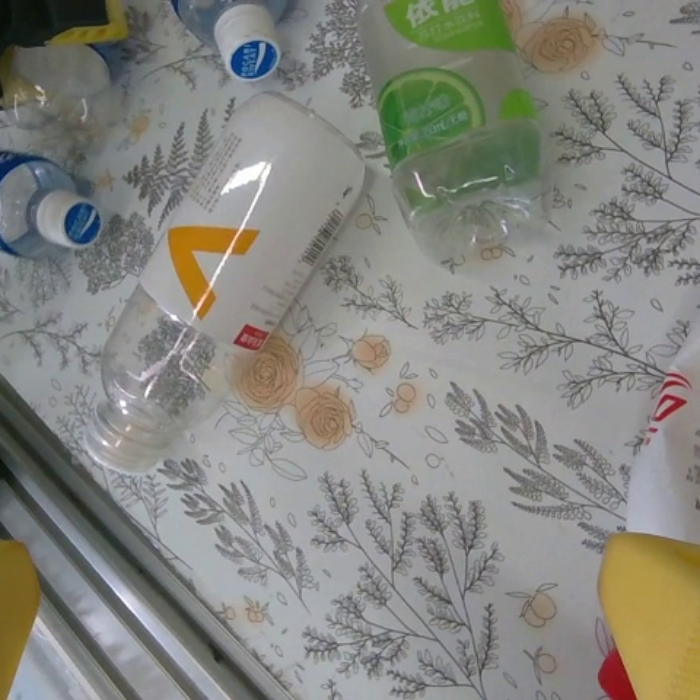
If sunlight bounced off a mirror at the green-labelled bottle at <454, 131> and landed on the white-labelled bottle at <228, 277>, which way in the frame would the reflected light travel, right or left?
Answer: Left
Sweeping the white-labelled bottle at <228, 277> farther from the green-labelled bottle at <454, 131>: fingers go on which side of the white-labelled bottle at <228, 277>, left or right, in the camera view?
Answer: Right
